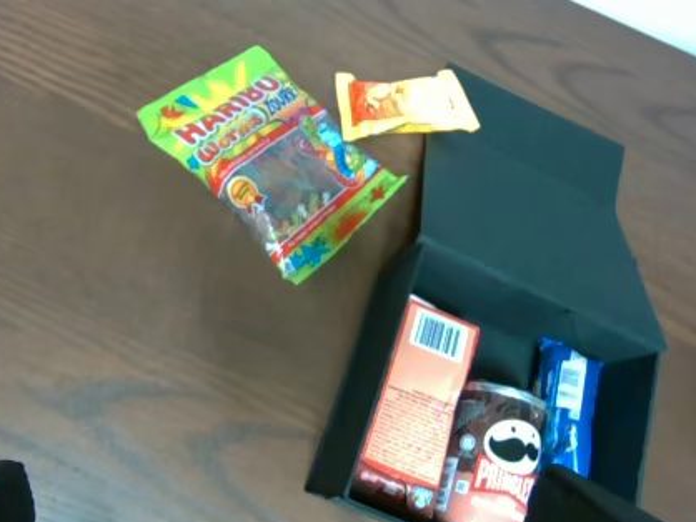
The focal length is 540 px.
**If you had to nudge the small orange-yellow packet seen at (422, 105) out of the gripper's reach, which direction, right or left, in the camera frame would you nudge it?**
right

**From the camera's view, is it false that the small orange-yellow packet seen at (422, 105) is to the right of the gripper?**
no

